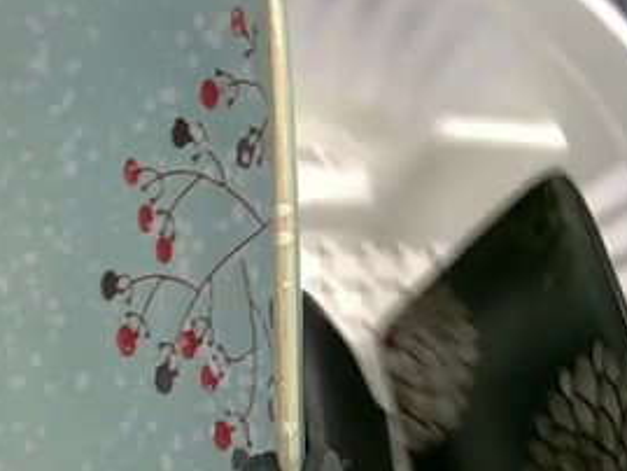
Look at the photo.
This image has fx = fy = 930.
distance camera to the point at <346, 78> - 45.9 centimeters
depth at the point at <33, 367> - 19.9 centimeters
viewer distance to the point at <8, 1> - 19.8 centimeters
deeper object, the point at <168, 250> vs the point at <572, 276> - The point at <572, 276>
